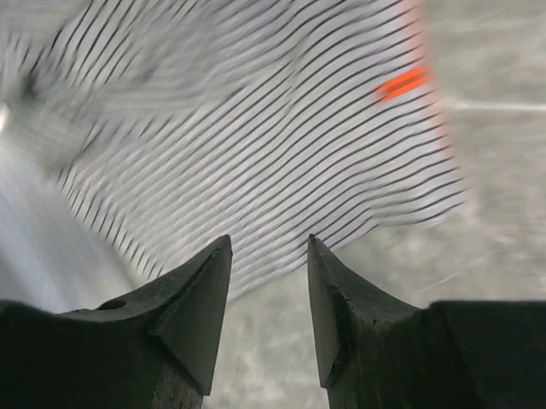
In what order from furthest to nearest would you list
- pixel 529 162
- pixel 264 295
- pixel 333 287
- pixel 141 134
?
pixel 264 295 → pixel 141 134 → pixel 529 162 → pixel 333 287

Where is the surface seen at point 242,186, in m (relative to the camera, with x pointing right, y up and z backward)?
(-0.025, 0.011, -0.226)

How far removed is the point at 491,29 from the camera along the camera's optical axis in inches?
6.95

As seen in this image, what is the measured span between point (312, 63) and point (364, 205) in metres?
0.09

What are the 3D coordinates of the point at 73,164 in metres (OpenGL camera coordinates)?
(-0.148, 0.027, -0.240)

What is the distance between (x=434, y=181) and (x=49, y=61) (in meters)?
0.26

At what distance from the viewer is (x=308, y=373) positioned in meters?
0.27

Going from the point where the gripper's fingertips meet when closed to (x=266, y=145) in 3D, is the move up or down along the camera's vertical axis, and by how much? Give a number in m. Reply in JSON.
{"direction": "up", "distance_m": 0.055}

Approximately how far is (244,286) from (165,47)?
0.17m

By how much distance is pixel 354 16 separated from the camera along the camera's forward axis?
0.603 feet

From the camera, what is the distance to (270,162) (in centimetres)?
21.8

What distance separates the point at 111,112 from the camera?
8.77 inches

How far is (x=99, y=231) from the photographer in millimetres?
255

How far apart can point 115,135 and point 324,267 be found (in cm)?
18.8

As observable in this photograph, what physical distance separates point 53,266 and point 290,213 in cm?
20.3

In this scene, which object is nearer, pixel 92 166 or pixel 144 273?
pixel 92 166

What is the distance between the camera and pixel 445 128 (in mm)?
196

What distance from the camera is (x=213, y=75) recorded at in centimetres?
20.5

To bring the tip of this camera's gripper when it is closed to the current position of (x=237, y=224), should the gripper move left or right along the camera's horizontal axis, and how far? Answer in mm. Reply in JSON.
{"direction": "left", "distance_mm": 24}

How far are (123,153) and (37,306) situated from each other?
17.0cm

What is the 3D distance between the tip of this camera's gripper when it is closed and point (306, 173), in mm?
81

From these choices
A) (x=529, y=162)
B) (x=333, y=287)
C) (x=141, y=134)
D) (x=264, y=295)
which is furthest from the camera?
(x=264, y=295)

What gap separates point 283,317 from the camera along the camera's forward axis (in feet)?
0.84

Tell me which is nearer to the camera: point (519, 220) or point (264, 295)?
point (519, 220)

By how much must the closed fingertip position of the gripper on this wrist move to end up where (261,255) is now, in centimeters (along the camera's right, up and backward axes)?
(-0.8, -1.9, -9.1)

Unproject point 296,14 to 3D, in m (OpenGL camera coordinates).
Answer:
(0.010, 0.107, -0.188)

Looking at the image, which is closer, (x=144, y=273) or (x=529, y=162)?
(x=529, y=162)
